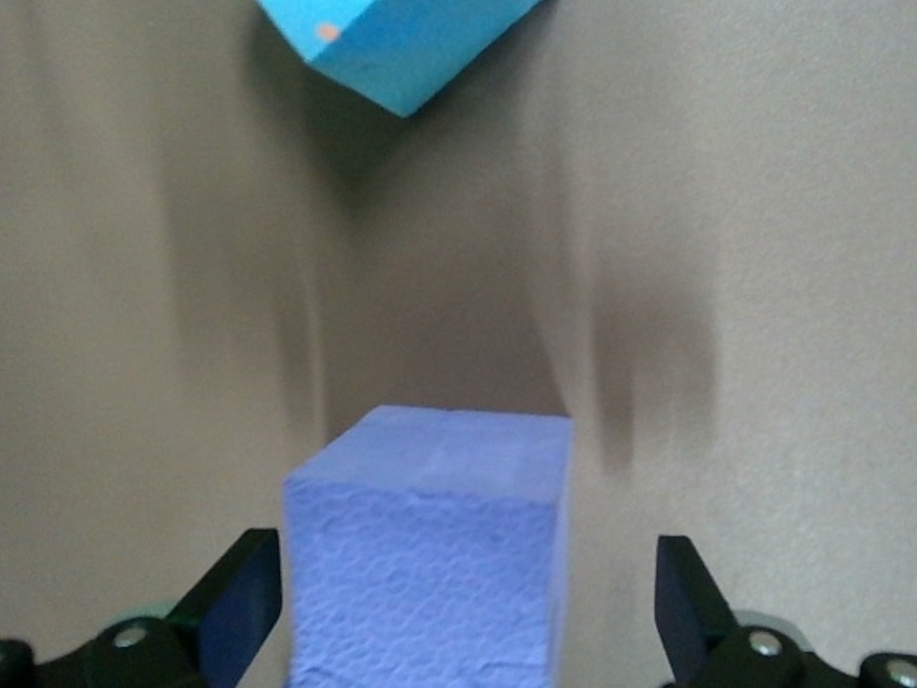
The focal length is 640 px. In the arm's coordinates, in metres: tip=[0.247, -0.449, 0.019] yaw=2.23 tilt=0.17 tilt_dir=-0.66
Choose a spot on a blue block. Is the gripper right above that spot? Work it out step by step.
Blue block: pixel (390, 5)
Going straight down, the gripper lands at: (469, 567)
Gap right in the picture ≈ -0.006 m
Gap up in the picture ≈ 0.129 m
Picture right, in the arm's axes = (cos(yaw), sin(yaw)) = (cos(2.23), sin(2.23)) = (-0.612, 0.790)
Picture up, in the arm's axes = (-sin(yaw), cos(yaw)) = (-0.790, -0.612)
Move = gap right × picture right + gap up × picture up = -0.006 × (-0.612, 0.790) + 0.129 × (-0.790, -0.612) = (-0.098, -0.084) m
Target = tip + move = (0.247, -0.449) + (-0.098, -0.084) = (0.149, -0.533) m
Distance to move = √((-0.098)² + (-0.084)²) = 0.129 m
Lined up (within 0.02 m)? 0.129 ≥ 0.02, so no
